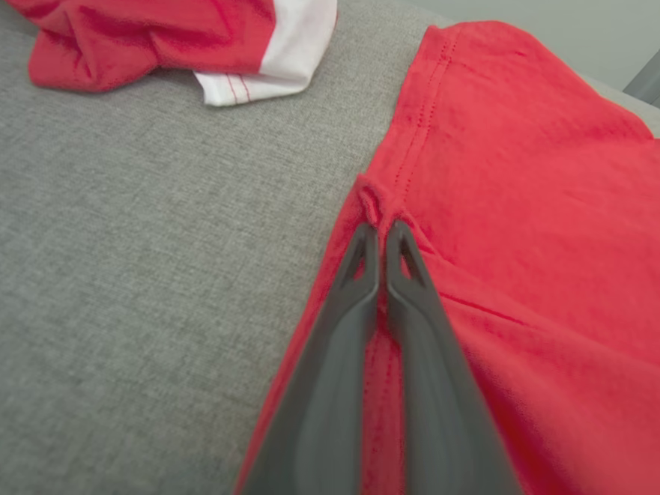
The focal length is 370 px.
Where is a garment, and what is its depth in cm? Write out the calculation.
Position in the image: (225, 16)
Edges: (40, 30), (332, 30)
Size in pixels = 332 − 40 = 292 px
Actual size ≈ 11.4 cm
Depth = focal length × actual size / size in pixels = 370 × 11.4 / 292 = 14.4 cm
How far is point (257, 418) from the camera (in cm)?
8.7
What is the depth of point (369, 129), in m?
0.156
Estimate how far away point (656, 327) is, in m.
0.131
